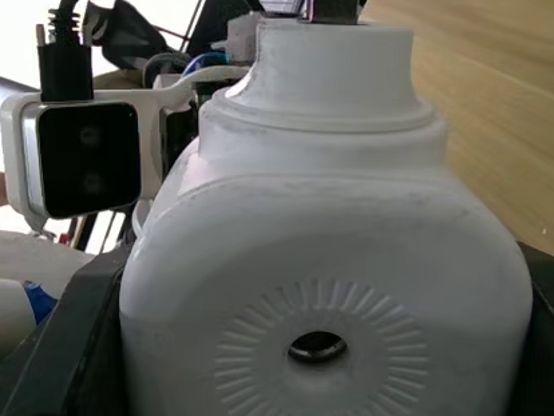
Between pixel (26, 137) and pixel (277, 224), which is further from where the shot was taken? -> pixel (26, 137)
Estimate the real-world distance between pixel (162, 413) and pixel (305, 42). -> about 55 mm
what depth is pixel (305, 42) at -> about 67 mm
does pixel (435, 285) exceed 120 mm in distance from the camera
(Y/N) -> N
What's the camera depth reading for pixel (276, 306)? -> about 70 mm
